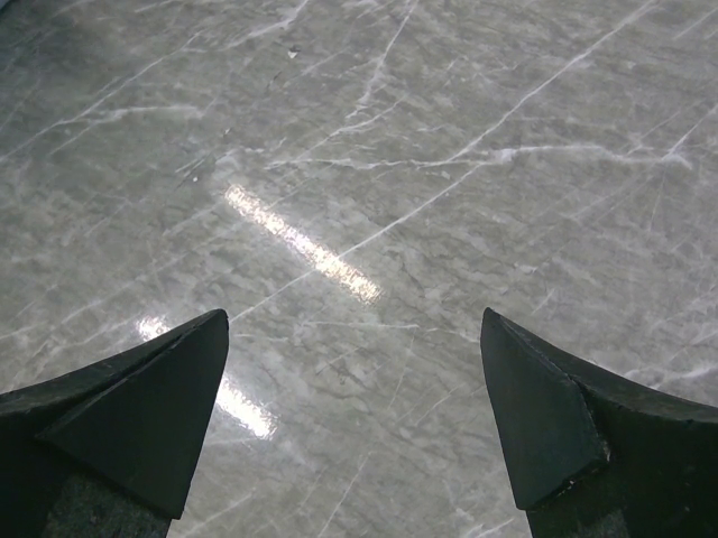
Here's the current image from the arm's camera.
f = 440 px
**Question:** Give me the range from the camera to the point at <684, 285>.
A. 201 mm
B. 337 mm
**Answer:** B. 337 mm

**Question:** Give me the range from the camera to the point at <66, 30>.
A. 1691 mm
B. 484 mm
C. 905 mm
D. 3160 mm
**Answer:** B. 484 mm

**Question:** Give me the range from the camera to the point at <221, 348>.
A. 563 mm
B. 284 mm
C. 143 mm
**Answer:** C. 143 mm

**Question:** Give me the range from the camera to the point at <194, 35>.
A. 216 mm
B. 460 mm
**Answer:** B. 460 mm

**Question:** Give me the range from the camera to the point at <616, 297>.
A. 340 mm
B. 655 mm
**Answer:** A. 340 mm

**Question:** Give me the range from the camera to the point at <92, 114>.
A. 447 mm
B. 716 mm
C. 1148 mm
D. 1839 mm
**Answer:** A. 447 mm

